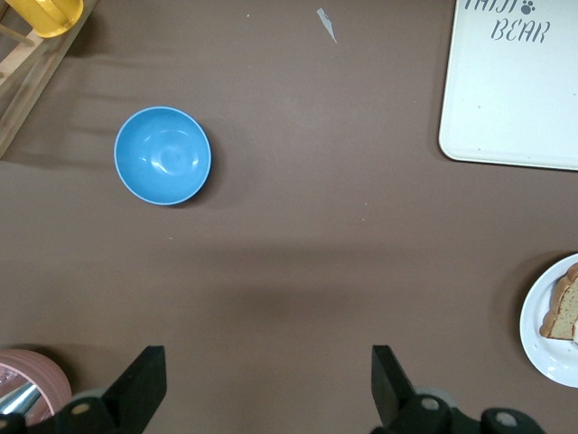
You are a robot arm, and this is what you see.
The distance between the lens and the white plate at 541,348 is 0.55 m.
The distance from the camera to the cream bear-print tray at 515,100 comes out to 0.52 m.
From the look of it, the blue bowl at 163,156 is 0.53 m from the camera.
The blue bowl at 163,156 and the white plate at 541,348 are 0.66 m apart.
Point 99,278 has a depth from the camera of 0.56 m.
